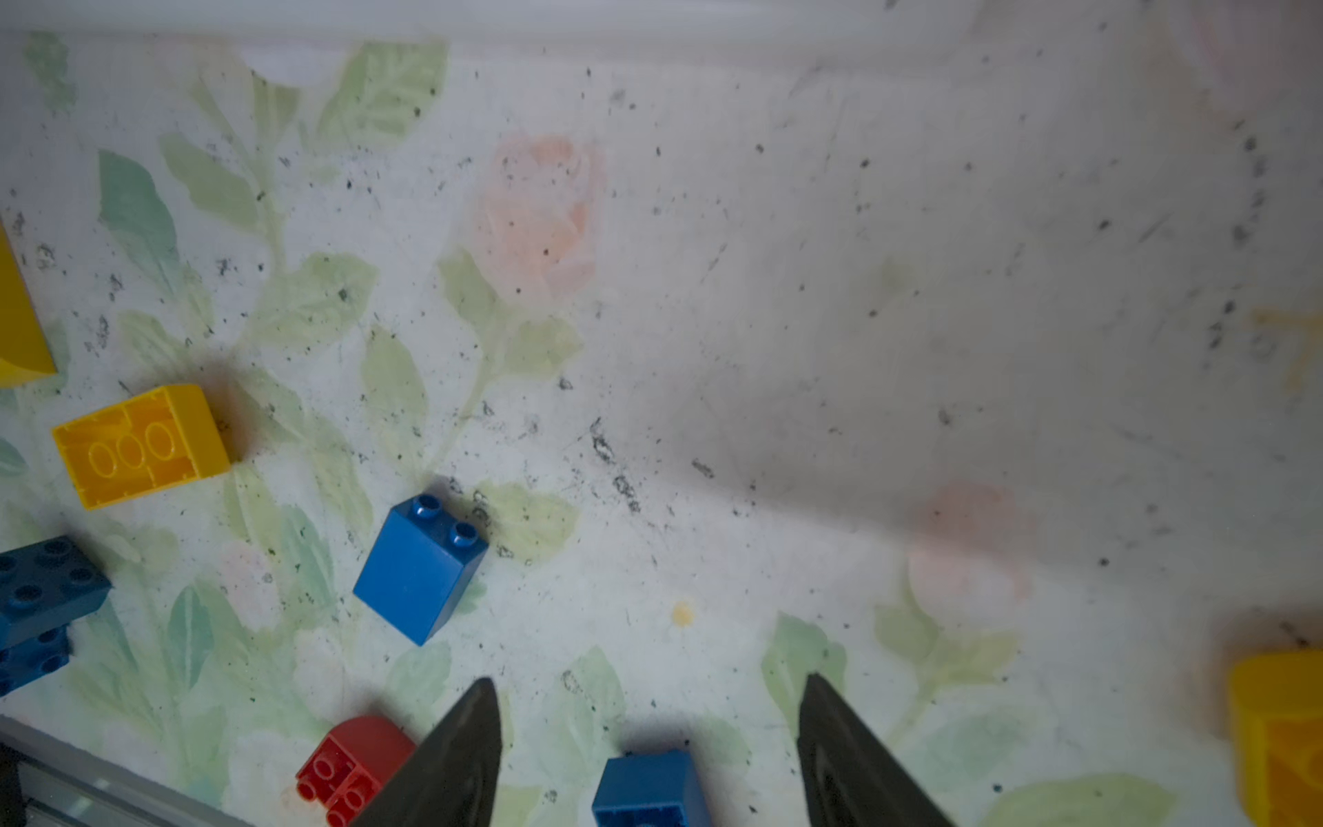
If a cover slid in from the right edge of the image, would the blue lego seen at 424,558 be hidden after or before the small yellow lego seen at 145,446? Before.
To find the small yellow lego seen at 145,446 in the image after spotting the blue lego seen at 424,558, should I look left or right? Left.
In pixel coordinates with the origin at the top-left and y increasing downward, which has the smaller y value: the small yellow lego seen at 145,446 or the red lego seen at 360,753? The small yellow lego.
